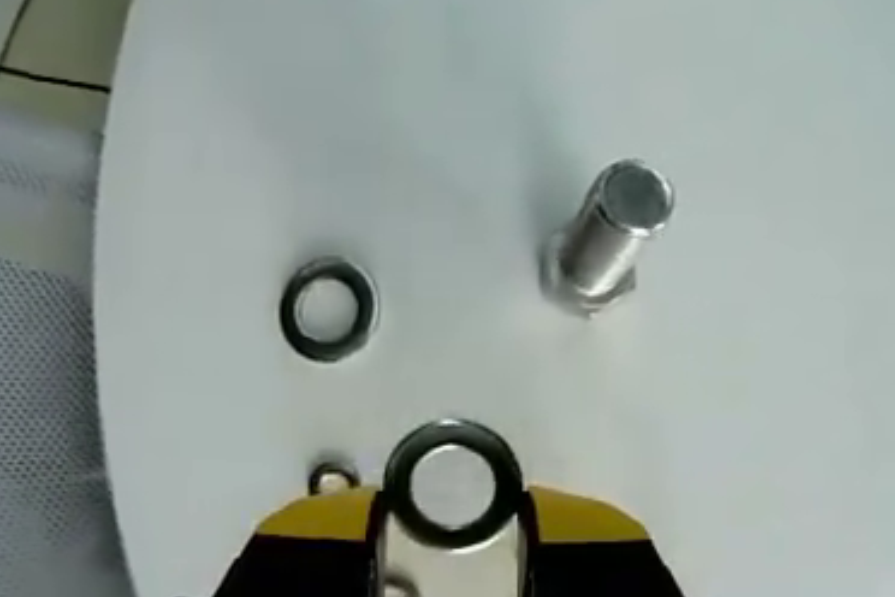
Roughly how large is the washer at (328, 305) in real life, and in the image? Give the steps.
Physical size ≈ 3.7 cm
Endpoints: (328, 258), (328, 362)
Apparent size = 362 - 258 = 104 px
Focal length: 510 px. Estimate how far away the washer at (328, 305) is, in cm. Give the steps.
Distance = focal length · physical size / apparent size = 510 · 3.7 / 104 = 18.1 cm
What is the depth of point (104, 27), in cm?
127.5
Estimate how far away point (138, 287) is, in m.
0.191
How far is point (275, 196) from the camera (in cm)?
19.2
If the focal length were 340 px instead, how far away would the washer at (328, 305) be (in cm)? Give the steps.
Distance = focal length · physical size / apparent size = 340 · 3.7 / 104 = 12.1 cm
